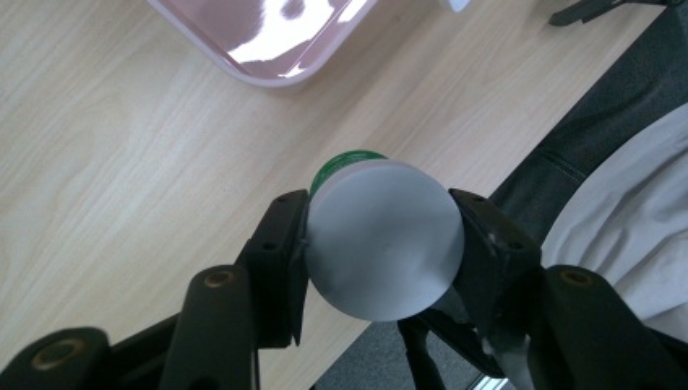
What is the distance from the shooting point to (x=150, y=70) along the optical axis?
9.04 inches

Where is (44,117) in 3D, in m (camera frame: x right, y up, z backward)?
(-0.194, 0.050, -0.226)

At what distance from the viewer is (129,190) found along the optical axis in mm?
244

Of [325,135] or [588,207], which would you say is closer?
[325,135]

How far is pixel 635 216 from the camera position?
0.34 m

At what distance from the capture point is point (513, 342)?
0.249ft

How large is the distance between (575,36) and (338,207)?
293 millimetres

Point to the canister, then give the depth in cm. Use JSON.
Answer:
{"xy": [382, 247], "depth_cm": 8.4}

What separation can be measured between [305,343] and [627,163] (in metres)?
0.36

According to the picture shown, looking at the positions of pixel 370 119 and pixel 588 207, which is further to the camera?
pixel 588 207

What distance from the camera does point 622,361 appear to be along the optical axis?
0.05 meters

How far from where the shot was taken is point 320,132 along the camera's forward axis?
0.26 m

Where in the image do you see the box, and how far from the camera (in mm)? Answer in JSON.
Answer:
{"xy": [266, 41], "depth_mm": 237}

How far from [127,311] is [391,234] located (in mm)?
261

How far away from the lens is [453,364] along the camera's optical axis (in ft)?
3.86

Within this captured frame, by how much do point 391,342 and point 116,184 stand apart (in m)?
1.11

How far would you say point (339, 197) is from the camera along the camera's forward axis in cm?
8.2

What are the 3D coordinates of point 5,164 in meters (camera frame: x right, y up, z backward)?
(-0.220, 0.020, -0.228)

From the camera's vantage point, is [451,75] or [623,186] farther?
[623,186]
